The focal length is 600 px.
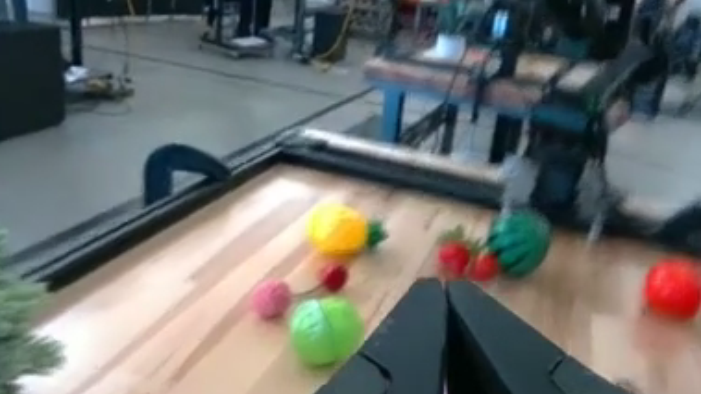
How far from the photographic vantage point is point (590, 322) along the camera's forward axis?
0.50 metres

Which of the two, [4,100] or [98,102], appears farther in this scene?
[98,102]

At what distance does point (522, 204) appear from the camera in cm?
70.2

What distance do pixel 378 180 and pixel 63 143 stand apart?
261.2cm

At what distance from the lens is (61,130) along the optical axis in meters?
3.14

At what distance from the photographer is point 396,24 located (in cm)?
462.6

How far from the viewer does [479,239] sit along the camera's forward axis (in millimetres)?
630

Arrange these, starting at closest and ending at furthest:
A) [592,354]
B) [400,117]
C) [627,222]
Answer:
[592,354] < [627,222] < [400,117]

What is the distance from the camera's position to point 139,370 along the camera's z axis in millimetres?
391

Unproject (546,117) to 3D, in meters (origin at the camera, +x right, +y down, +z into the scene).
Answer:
(0.225, -0.091, 0.671)

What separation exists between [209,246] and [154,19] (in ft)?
14.99

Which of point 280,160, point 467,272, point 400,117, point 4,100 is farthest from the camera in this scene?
point 4,100

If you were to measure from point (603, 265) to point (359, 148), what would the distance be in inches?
14.51

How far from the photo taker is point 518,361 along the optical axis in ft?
0.23

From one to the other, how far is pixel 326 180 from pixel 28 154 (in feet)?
8.11

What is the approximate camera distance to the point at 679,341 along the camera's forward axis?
49.1 cm

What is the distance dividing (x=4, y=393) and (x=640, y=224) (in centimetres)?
64.5

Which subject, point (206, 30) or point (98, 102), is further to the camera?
point (206, 30)

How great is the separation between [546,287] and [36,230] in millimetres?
2021

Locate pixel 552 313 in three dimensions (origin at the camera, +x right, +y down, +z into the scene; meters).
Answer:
(0.178, 0.102, 0.512)

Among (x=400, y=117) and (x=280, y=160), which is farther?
(x=400, y=117)

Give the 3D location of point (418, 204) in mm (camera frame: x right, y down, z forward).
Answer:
(84, 9, 721)

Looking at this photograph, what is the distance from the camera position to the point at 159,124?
339.8 centimetres
